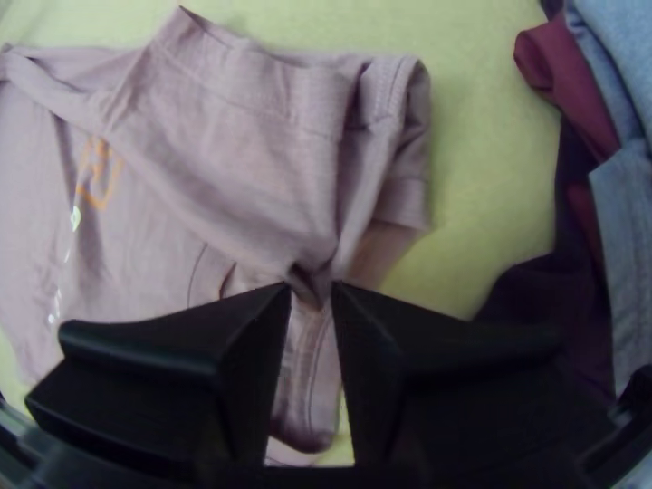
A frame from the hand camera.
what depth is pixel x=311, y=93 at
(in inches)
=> ~4.2 inches.
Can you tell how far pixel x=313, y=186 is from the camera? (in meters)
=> ~0.114 meters.
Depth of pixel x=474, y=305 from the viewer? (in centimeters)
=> ~13.4 centimeters.
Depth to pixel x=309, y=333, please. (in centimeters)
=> ~13.9 centimeters.
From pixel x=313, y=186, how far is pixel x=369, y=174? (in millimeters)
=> ~21 millimeters.
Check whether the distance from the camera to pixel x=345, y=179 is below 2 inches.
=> Nope.
